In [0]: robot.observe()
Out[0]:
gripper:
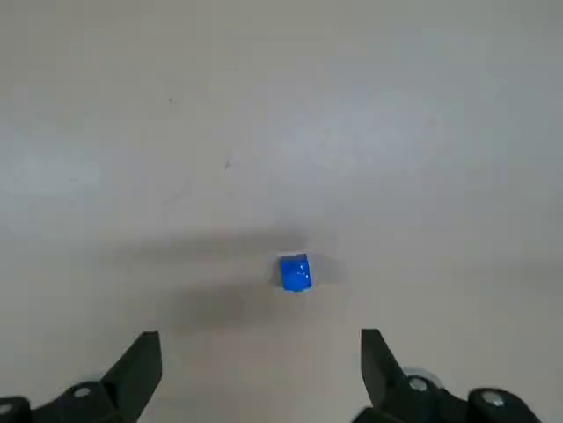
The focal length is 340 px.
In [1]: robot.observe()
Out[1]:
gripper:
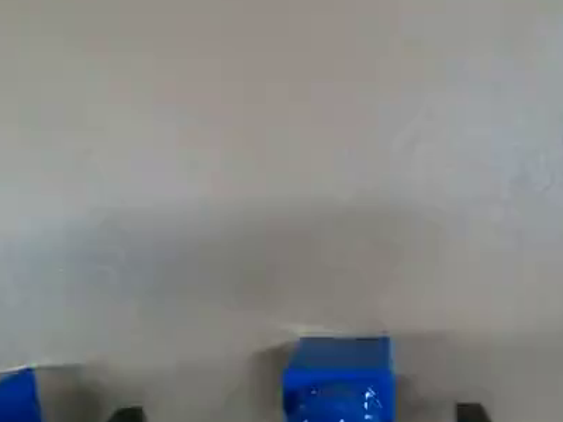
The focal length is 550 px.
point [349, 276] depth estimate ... 7 inches.
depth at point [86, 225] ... 8 inches.
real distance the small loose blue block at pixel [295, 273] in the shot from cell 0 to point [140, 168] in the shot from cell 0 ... 9 inches.
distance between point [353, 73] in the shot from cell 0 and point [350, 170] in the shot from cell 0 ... 4 inches.
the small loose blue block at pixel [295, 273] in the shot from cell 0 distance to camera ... 14 inches.
